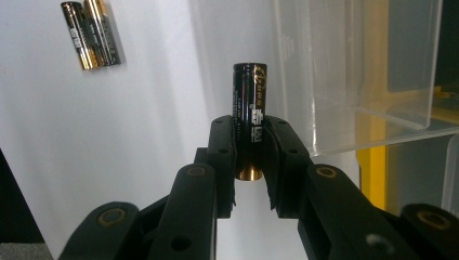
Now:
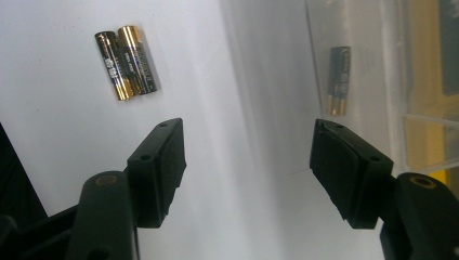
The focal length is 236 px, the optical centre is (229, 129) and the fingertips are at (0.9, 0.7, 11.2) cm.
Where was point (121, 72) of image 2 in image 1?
[86, 42]
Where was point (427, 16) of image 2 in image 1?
[378, 15]
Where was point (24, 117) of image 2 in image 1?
out of view
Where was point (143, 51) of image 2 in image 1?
[108, 24]
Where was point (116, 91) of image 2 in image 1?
[81, 61]
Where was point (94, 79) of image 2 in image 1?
[61, 47]
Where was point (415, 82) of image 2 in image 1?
[366, 77]
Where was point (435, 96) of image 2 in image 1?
[381, 92]
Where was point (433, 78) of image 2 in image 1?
[380, 75]
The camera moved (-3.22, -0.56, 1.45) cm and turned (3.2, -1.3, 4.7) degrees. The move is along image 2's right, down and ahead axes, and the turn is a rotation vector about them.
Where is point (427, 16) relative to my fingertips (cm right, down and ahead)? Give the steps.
In image 1: (378, 15)
Lens distortion: small
Without the rotation = (378, 15) rotated by (-3.2, 1.3, -4.7) degrees = (372, 18)
Shift in x = 372 − 427 = -55 px
Pixels from centre = 372 − 229 = 143 px
Depth = (focal length × move right − pixels from centre × move ahead) / shift = (236 × (-3.22) − 143 × 1.45) / (-55) = (-759.92 − 207.35) / (-55) = -967.27 / (-55) = 17.6 cm
Right of the camera ≈ 14.9 cm
Down from the camera ≈ -8.5 cm
From the fingertips = (right, down, depth) − fingertips = (14.9, -8.5, 17.6) − (0.9, 0.7, 11.2) = (14.0, -9.2, 6.4) cm
Would closing now pinch that exact spot? no
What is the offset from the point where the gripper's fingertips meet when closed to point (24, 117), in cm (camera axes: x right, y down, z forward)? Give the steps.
In image 1: out of view, so can't triangulate
Depth ≈ 18.0 cm
Right of the camera ≈ -15.8 cm
Down from the camera ≈ -0.9 cm
From the fingertips = (right, down, depth) − fingertips = (-15.8, -0.9, 18.0) − (0.9, 0.7, 11.2) = (-16.7, -1.6, 6.8) cm
Would closing now pinch that exact spot? no
